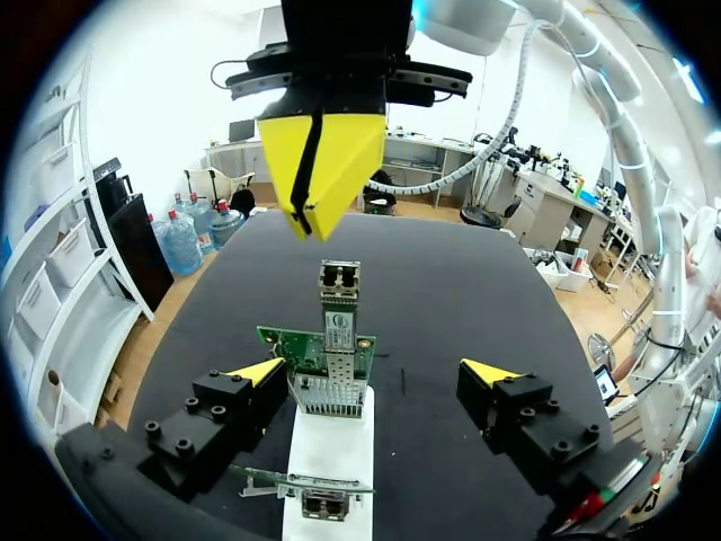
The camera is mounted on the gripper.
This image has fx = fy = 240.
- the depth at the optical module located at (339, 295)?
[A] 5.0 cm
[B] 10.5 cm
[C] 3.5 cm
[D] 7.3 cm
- B
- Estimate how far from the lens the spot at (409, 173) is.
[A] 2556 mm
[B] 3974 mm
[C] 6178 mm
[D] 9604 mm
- A
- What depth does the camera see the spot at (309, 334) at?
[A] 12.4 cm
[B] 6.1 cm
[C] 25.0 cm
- A
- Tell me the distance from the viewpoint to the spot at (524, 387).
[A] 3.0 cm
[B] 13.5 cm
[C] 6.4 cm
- C
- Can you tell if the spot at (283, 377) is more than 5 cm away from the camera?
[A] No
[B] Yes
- B
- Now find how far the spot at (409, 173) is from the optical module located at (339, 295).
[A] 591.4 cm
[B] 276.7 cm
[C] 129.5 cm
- B
